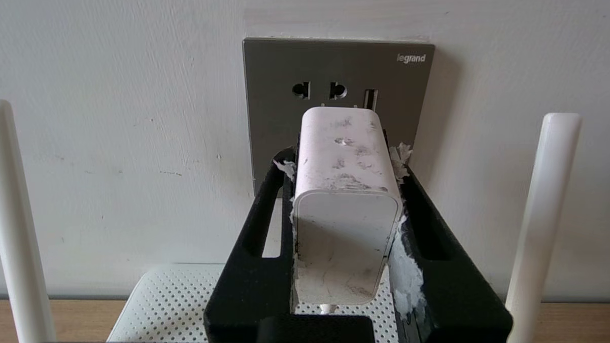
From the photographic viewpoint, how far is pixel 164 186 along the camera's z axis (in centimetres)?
19.4

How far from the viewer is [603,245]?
221 millimetres

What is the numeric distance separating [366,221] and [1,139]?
14.4 cm

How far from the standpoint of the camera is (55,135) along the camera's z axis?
0.586ft

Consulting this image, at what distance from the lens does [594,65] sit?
0.158 m

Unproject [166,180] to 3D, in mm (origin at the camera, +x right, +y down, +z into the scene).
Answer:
(-80, 5, 191)

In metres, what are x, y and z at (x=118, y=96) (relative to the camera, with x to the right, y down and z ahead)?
(-0.095, -0.038, 0.168)

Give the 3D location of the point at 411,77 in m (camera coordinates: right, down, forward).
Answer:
(0.050, -0.044, 0.153)

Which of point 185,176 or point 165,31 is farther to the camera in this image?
point 185,176

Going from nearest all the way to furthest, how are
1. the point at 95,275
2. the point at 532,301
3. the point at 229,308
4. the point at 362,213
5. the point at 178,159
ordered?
the point at 229,308 < the point at 362,213 < the point at 532,301 < the point at 178,159 < the point at 95,275

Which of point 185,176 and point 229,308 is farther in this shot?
point 185,176

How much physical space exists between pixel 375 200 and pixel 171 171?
5.48 inches

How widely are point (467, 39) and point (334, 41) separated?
0.204 feet

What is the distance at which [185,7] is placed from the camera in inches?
5.82

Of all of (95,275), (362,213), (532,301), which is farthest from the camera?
(95,275)

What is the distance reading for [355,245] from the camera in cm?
9.6

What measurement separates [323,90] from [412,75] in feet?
0.138

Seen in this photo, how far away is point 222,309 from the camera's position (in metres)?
0.067

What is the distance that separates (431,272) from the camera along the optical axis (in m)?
0.074

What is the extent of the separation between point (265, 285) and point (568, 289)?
10.88 inches

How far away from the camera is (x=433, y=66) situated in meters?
0.158

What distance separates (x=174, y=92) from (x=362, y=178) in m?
0.120
